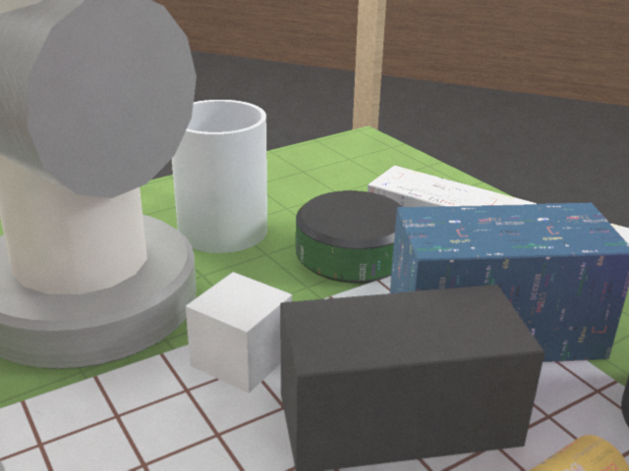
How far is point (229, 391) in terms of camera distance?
42.1cm

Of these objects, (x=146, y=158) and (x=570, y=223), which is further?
(x=570, y=223)

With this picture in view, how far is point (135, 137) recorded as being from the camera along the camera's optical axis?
40.3 cm

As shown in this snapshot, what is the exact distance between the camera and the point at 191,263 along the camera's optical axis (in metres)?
0.479

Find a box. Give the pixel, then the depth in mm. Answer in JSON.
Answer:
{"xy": [529, 264], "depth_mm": 411}

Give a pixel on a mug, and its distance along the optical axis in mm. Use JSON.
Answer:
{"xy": [222, 177], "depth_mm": 523}

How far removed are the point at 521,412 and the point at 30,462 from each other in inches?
9.76

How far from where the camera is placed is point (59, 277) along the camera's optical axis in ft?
1.427

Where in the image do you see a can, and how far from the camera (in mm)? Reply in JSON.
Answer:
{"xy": [347, 235], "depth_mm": 508}

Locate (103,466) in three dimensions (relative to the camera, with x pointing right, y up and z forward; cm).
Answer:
(-10.5, -11.6, 37.1)

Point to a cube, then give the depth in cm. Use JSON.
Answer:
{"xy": [236, 331], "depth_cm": 40.3}

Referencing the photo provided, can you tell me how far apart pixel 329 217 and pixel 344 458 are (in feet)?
0.673

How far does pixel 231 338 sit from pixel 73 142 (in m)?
0.132

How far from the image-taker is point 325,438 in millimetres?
359

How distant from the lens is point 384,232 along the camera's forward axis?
20.24 inches

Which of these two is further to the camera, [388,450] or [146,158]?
[146,158]

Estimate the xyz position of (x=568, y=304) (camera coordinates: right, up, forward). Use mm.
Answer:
(147, -40, 427)

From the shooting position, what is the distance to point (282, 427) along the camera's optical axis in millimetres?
397

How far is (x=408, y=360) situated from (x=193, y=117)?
0.966ft

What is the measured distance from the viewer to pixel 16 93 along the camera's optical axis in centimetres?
34.9
